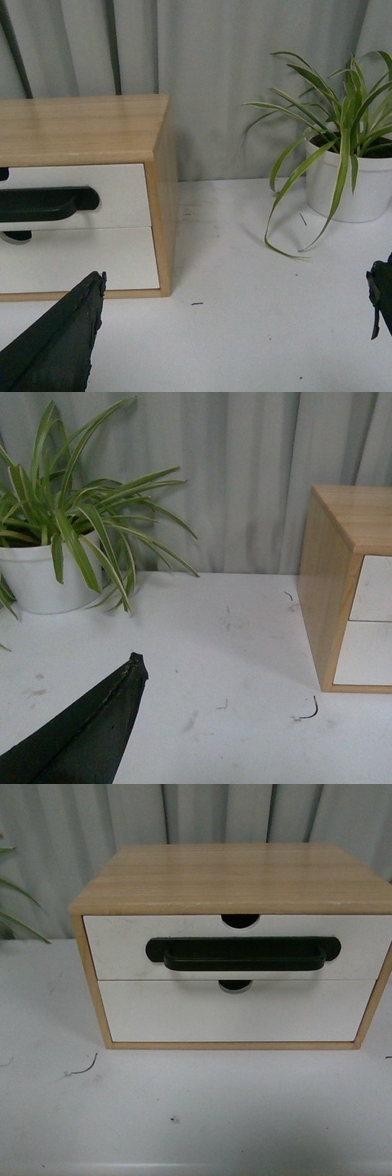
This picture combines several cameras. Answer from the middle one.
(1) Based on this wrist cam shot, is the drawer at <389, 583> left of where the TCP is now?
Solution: No.
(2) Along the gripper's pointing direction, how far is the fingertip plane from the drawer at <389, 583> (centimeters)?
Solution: Close to 21.9 cm.
